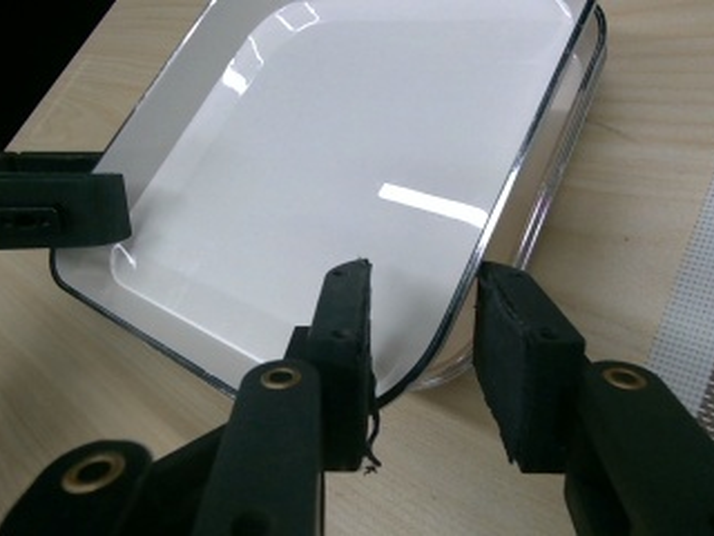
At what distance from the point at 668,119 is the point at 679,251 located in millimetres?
49

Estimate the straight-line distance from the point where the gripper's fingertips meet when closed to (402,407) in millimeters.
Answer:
60

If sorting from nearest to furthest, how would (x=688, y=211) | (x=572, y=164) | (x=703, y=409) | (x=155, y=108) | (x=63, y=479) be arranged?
(x=63, y=479), (x=703, y=409), (x=688, y=211), (x=572, y=164), (x=155, y=108)

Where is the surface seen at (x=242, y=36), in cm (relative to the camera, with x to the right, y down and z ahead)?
(-4.6, -9.2, 19.6)

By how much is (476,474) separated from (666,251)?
8.6 centimetres

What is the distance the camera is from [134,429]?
21.1 cm

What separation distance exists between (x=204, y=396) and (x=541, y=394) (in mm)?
162

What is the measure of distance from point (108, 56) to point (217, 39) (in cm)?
27.7

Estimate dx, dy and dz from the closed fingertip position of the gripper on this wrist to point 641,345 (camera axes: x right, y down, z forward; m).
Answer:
(0.065, 0.015, 0.019)

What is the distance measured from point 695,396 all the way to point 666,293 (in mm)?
29

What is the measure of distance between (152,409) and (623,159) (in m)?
0.208

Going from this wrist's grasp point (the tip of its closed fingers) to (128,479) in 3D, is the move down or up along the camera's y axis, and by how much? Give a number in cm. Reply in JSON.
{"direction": "down", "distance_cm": 1.7}

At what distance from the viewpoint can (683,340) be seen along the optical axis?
0.126 meters

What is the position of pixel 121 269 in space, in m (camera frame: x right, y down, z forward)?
(-0.088, 0.000, 0.187)

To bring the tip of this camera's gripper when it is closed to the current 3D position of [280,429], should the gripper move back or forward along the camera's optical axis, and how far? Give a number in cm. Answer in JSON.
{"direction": "back", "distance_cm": 5.3}

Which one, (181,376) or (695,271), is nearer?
(695,271)

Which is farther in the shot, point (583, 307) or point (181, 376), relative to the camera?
point (181, 376)

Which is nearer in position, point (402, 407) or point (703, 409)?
point (703, 409)

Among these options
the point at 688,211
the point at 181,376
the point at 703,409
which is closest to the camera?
the point at 703,409

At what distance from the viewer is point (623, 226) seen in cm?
14.7

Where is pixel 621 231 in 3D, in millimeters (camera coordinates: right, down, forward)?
(83, -11, 147)

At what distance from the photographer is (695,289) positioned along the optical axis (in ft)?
0.427

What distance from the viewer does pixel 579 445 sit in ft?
0.220

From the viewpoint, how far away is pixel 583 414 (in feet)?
0.213

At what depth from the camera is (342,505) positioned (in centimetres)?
15.4

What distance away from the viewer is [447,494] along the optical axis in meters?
0.140

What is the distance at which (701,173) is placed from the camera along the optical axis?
14.2 centimetres
